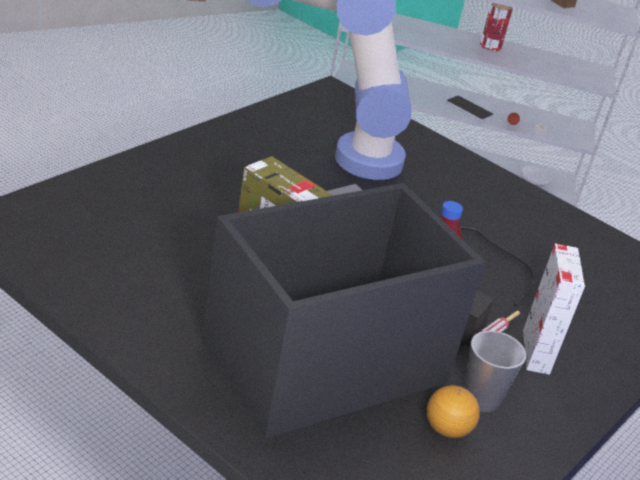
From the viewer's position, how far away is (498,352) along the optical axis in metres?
1.42

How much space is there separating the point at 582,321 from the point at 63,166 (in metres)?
1.78

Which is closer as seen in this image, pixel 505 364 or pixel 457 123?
pixel 505 364

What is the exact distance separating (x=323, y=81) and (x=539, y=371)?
93.3cm

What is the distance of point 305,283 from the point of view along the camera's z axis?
145.8cm

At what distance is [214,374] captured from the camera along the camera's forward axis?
4.542 ft

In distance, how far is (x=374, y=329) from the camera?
4.215ft

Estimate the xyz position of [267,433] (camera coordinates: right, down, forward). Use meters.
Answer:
(-0.068, 0.252, 1.298)

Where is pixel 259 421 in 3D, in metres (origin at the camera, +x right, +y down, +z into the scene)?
(-0.079, 0.238, 1.308)

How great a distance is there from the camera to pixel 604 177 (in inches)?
133.85

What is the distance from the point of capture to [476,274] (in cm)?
132.8

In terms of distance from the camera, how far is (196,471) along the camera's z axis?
6.795ft

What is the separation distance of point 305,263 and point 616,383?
0.51 metres

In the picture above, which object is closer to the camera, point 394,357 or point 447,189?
point 394,357

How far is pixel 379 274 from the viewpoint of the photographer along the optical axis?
153.2 cm

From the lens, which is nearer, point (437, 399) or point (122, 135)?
point (437, 399)

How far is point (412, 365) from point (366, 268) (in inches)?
7.61
